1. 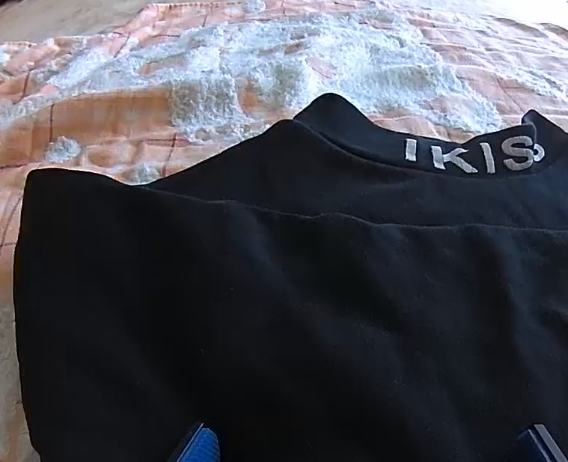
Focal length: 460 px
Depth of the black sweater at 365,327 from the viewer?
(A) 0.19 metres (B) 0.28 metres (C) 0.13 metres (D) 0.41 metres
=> C
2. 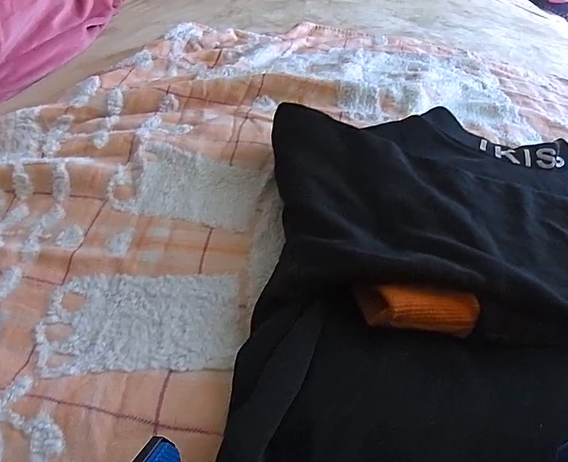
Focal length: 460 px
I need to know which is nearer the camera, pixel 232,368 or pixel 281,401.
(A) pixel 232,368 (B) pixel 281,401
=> B
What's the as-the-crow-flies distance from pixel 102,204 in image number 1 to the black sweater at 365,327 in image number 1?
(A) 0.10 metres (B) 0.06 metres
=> A
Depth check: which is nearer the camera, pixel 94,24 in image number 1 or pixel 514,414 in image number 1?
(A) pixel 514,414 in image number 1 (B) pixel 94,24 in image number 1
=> A
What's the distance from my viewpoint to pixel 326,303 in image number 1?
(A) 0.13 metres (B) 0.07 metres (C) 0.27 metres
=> A
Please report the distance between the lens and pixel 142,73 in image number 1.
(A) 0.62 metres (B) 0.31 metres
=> B
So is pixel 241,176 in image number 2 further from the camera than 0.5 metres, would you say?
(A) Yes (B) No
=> B
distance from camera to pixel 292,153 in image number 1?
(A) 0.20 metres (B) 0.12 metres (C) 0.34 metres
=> A
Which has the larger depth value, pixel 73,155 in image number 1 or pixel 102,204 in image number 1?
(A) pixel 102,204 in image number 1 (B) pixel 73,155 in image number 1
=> B
